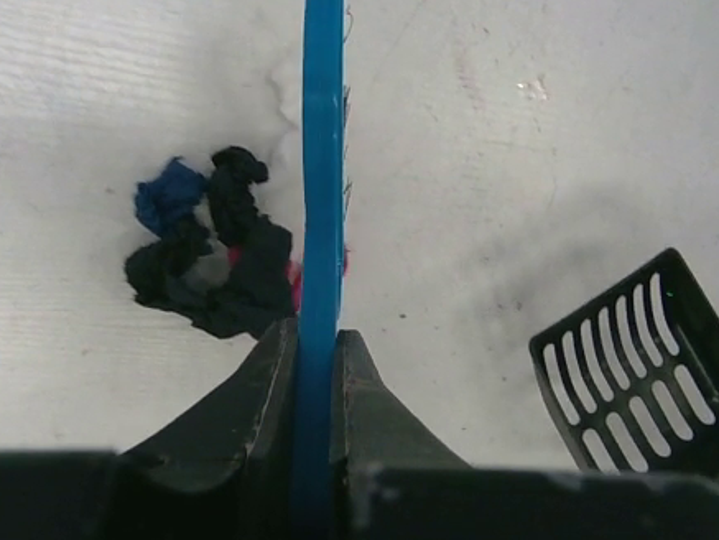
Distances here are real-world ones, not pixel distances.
Say how far point (320, 68) is from point (456, 60). No need to be exact. Answer: About 9 inches
Say how far point (672, 377) is from point (193, 228). No need to be exact. Answer: About 10 inches
Say how far point (658, 140) is from point (489, 379). No need to be exact. Answer: About 7 inches
Depth of point (658, 140) from the viewer? No need to be exact. Answer: About 16 inches
Please tell me the depth of point (489, 379) as seen from the camera. No need to be exact. Answer: About 16 inches
which of point (193, 228) and point (456, 60) does the camera see from farther away Answer: Point (456, 60)
Less than 6 inches from the camera: is that where point (227, 66) is? Return a boolean. Answer: False
Let me know the depth of point (672, 377). No need to be exact. Answer: About 13 inches
